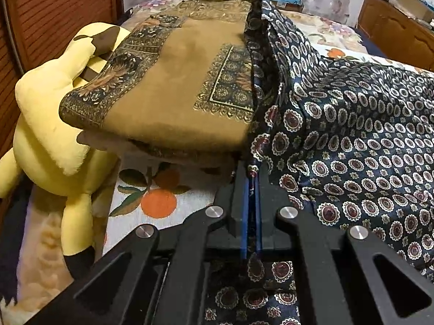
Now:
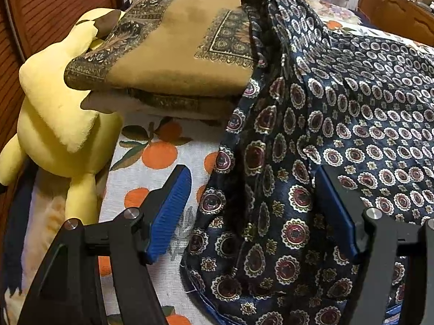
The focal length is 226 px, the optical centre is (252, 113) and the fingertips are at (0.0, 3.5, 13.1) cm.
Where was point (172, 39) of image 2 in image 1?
[170, 82]
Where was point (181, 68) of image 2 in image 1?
[178, 122]
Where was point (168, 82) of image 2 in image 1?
[165, 136]
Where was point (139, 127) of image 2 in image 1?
[137, 172]
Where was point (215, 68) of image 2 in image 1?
[215, 123]
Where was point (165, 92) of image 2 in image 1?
[162, 145]
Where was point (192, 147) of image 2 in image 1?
[191, 197]
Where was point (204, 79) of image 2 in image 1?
[202, 136]
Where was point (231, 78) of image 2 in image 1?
[231, 136]
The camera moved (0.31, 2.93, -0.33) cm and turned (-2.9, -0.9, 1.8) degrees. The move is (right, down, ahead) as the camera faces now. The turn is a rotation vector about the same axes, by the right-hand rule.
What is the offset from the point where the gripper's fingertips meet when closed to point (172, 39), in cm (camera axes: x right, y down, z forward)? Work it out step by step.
Match in image 1: (170, 82)
Lens distortion: too large to triangulate
Depth by eye ≈ 16.9 cm
Right of the camera ≈ -6.5 cm
Down from the camera ≈ -6.0 cm
From the fingertips = (right, down, depth) − fingertips = (-6.5, -6.0, 16.9) − (0.0, 3.5, 13.1) = (-6.5, -9.5, 3.8) cm
Would the fingertips close on that exact spot? no
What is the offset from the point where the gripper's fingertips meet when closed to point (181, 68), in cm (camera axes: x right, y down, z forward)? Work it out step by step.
Match in image 1: (178, 122)
Lens distortion: small
Without the rotation = (178, 122) rotated by (2.9, 0.9, -1.8) degrees = (182, 113)
Shift in y = 113 − 68 = 45 px
Pixels from centre = 113 − 113 = 0 px
Depth = (focal length × move down − pixels from centre × move ahead) / shift = (226 × 2.93 − 0 × (-0.33)) / 45 = (662.18 − 0) / 45 = 662.18 / 45 = 14.7 cm
Right of the camera ≈ -4.9 cm
Down from the camera ≈ -3.0 cm
From the fingertips = (right, down, depth) − fingertips = (-4.9, -3.0, 14.7) − (0.0, 3.5, 13.1) = (-4.9, -6.5, 1.6) cm
Would the fingertips close on that exact spot? no
